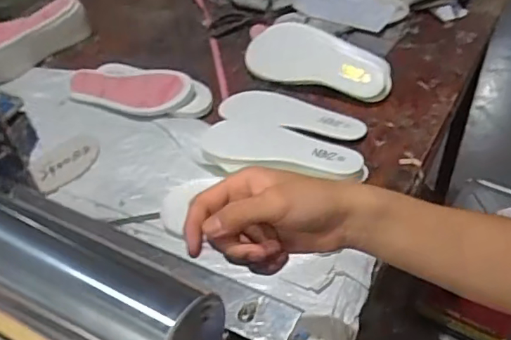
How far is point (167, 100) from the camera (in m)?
0.839
